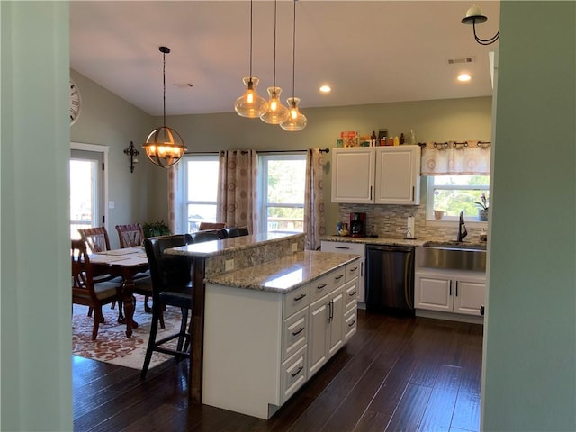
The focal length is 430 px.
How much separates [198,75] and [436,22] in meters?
2.97

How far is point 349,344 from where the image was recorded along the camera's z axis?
409cm

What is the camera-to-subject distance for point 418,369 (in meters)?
3.53

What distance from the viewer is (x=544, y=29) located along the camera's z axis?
3.60 ft

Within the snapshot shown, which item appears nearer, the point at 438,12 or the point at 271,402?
the point at 271,402

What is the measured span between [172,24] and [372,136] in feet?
8.85

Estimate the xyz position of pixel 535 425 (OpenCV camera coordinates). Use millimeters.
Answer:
(656, 554, 1142)

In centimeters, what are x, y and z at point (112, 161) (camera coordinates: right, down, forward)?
(-264, -82, 650)

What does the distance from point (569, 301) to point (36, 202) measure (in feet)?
3.93

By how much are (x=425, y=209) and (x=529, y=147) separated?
15.0 ft

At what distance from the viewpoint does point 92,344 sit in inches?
154

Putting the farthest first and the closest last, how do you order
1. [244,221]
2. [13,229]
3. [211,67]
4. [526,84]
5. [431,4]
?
1. [244,221]
2. [211,67]
3. [431,4]
4. [526,84]
5. [13,229]

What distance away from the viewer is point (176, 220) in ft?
22.9

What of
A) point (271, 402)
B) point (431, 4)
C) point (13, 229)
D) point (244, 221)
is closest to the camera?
point (13, 229)

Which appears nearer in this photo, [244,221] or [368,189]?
[368,189]

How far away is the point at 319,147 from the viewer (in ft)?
19.7

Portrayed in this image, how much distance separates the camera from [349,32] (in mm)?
4070

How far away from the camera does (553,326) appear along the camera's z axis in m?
1.12

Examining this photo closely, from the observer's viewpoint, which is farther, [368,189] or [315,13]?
[368,189]

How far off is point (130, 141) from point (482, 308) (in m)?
6.27

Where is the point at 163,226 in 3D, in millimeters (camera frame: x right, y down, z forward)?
(-2015, 167, 6977)

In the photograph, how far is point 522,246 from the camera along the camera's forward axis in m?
1.13

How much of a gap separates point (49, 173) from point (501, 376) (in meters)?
1.19
